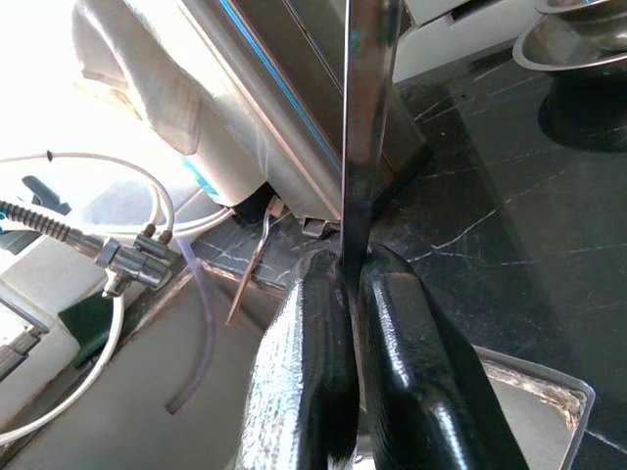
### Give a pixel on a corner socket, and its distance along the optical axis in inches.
I can't tell, because I don't see any corner socket.

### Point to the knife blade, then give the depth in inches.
365,117, 2.7 in

